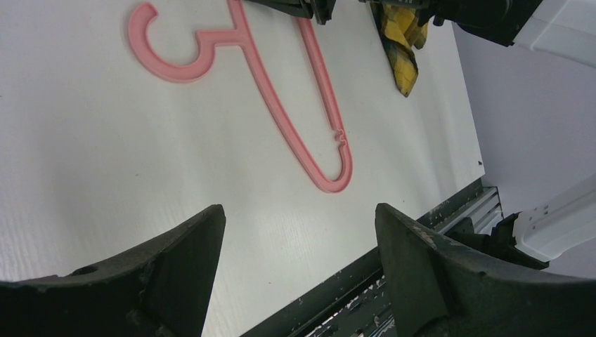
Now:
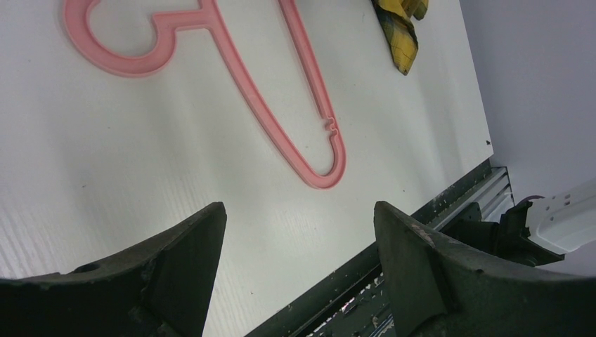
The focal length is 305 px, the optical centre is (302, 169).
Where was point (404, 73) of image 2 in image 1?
[405, 95]
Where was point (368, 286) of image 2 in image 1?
[371, 287]
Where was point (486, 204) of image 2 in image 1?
[478, 220]
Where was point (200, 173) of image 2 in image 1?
[229, 170]
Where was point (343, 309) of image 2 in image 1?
[348, 306]
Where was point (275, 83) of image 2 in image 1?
[295, 96]
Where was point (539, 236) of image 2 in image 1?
[524, 245]
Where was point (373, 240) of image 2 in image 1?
[375, 245]
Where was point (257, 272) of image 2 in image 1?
[273, 265]
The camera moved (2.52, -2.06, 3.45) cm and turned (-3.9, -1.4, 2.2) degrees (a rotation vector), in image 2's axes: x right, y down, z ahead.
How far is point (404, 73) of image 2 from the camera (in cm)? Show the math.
In image 1: (405, 95)
Lens distortion: small
With the camera's turn undone = (405, 95) rotated by (3.9, 1.4, -2.2) degrees = (412, 68)
Shift in x = 412 - 404 = 8 px, too small to triangulate
Estimated depth: about 48.9 cm
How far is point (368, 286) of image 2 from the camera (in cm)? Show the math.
In image 1: (371, 287)
Lens distortion: small
With the camera's turn undone = (371, 287) rotated by (3.9, 1.4, -2.2) degrees = (381, 262)
Shift in y = 262 - 286 = -24 px
Pixels from centre = 262 - 169 = 93 px
Depth = (focal length * move down - pixels from centre * move ahead) / shift = (305 * (-2.06) - 93 * 3.45) / (-24) = (-628.3 - 320.85) / (-24) = -949.15 / (-24) = 39.5 cm
